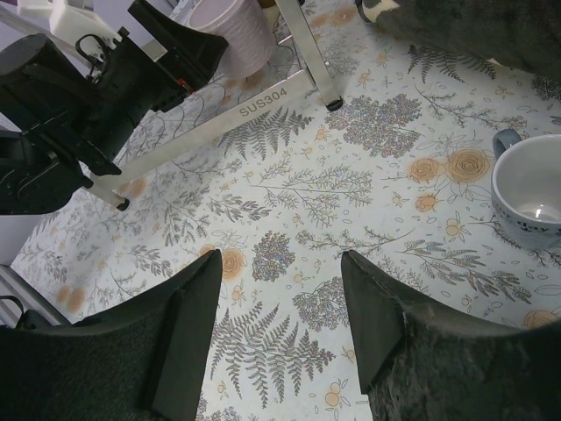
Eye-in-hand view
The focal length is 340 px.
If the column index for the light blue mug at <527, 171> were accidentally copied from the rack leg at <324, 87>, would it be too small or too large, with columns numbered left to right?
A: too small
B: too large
A
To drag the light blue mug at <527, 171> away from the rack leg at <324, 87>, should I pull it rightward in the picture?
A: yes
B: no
A
